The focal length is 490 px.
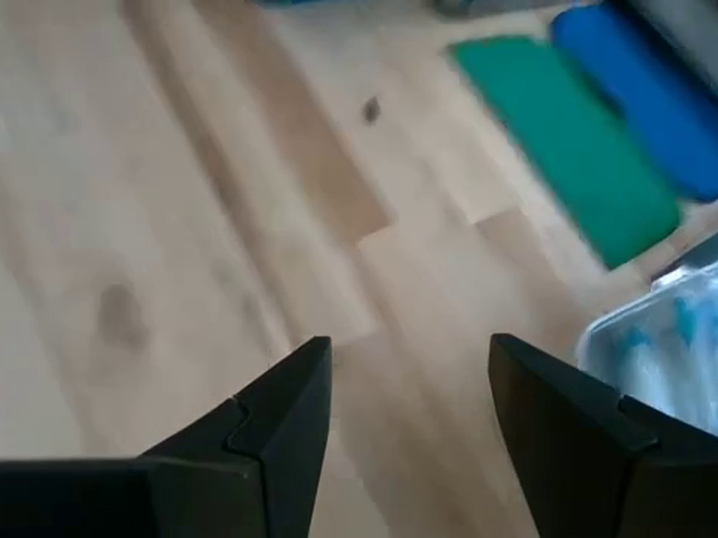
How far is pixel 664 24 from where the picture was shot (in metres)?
0.42

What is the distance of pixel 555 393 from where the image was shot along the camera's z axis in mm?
74

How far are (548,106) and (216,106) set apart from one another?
0.780 ft

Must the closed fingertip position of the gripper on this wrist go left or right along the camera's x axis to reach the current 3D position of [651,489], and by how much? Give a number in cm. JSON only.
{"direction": "right", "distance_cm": 2.0}

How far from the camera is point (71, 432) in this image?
201 mm

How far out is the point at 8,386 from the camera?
0.20 m

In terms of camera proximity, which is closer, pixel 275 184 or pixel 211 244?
pixel 211 244

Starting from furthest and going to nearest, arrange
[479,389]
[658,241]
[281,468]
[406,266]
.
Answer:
[658,241] > [406,266] > [479,389] > [281,468]

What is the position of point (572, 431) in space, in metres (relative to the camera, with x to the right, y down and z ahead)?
(0.031, 0.024, 0.070)

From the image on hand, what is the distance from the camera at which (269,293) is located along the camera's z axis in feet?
0.81

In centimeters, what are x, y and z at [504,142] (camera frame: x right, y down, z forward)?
(10.1, -8.8, 33.3)

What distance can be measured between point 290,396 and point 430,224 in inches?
8.87

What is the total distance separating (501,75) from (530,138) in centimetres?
5.9

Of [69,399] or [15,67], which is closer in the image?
[69,399]

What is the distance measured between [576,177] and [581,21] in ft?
0.58

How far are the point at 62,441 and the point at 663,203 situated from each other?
38.7 cm

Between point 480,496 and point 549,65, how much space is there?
0.32 metres

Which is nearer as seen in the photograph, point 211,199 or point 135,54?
point 211,199

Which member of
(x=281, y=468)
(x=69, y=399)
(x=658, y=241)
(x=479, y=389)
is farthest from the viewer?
(x=658, y=241)

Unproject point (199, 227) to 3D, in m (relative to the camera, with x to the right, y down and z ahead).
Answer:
(-0.083, -0.021, 0.253)

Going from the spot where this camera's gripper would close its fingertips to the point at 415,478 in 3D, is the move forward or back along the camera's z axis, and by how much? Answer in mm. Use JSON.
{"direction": "forward", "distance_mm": 116}

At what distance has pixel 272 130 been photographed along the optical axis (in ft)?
0.95

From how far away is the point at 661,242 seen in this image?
32.7cm

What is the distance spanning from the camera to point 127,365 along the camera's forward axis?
0.712 ft

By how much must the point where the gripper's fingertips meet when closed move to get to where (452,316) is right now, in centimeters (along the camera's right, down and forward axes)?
(3.8, 0.8, 15.7)

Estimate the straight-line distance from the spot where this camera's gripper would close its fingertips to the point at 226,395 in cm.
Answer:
14.0

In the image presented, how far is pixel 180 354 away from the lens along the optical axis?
8.82 inches
